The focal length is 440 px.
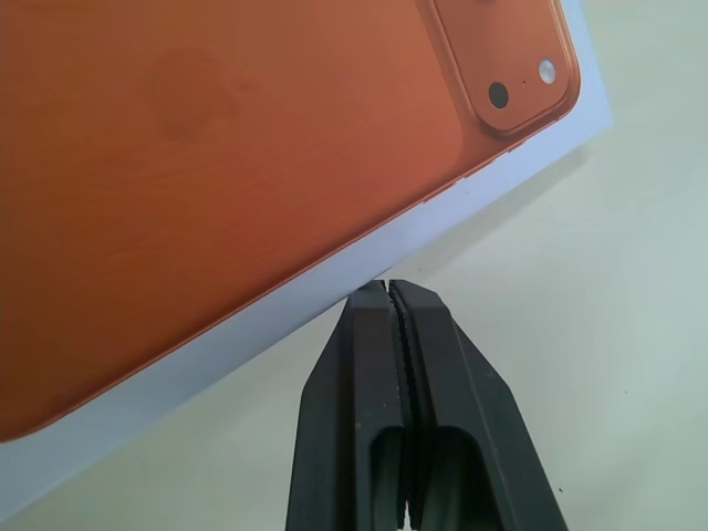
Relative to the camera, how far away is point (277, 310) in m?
0.091

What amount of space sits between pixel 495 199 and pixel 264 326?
83 millimetres

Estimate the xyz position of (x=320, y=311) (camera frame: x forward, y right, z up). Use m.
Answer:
(0.094, -0.006, -0.010)

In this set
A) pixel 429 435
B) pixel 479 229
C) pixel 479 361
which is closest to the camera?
pixel 429 435

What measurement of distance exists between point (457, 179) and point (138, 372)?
0.300ft

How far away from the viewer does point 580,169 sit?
0.139 meters

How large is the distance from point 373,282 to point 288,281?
19 mm

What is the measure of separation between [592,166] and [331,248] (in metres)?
0.095

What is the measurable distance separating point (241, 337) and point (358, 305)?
2.7 centimetres

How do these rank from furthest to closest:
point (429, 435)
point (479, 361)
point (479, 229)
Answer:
point (479, 229)
point (479, 361)
point (429, 435)

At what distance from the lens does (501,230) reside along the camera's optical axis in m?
0.133

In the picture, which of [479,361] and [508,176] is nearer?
[479,361]

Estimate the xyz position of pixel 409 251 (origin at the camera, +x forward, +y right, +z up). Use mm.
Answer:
(113, 16, 4)

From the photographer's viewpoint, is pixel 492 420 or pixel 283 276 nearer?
pixel 492 420

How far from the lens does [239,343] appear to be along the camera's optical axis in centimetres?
8.8

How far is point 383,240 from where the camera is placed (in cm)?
10.3

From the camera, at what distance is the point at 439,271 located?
0.395ft

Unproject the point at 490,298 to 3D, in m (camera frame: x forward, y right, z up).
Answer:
(0.133, 0.044, -0.010)

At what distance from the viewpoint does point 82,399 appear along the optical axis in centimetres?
8.9

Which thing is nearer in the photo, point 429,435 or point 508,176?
point 429,435

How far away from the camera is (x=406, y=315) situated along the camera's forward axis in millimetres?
79

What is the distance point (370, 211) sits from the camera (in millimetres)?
114
